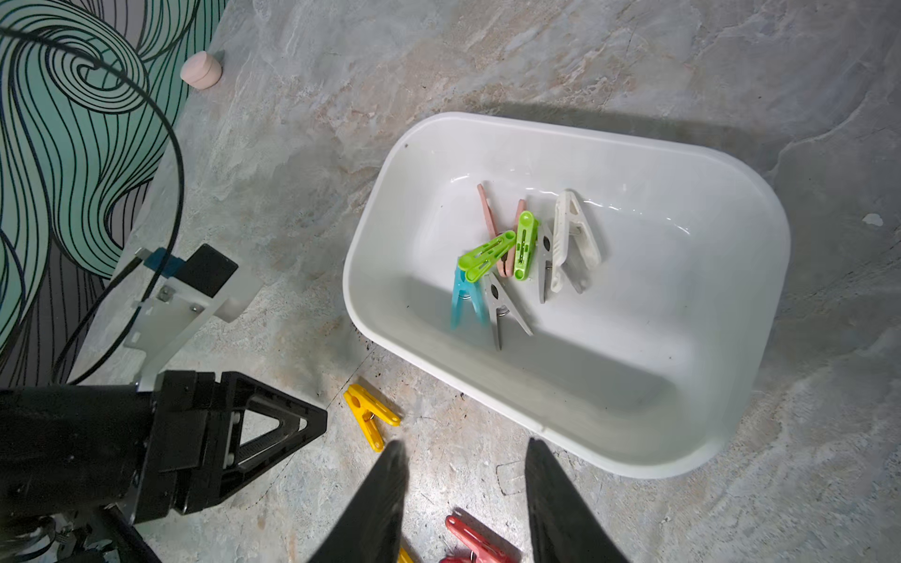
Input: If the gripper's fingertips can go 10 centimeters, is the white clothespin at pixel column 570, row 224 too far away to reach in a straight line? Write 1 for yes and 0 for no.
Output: 1
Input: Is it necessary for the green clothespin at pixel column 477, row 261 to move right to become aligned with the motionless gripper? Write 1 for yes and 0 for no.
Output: 0
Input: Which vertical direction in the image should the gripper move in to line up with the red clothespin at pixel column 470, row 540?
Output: down
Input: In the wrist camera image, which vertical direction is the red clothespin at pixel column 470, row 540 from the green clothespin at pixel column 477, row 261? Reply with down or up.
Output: down
